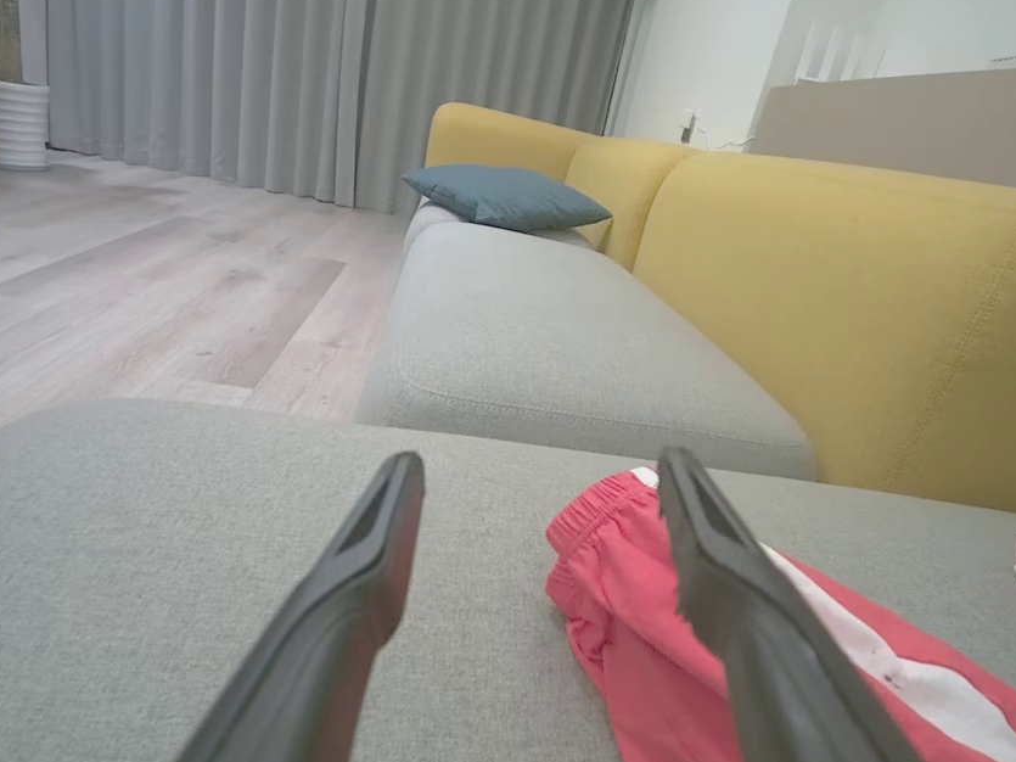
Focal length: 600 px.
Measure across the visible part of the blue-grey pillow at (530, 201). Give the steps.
Physical size: about 64.3 cm
Edge pixels: (404, 177), (610, 217)
Size in the image = sqrt((610 - 404)^2 + (217 - 177)^2) = 210 px
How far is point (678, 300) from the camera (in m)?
1.34
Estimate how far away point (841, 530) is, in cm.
45.0
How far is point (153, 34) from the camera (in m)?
3.02
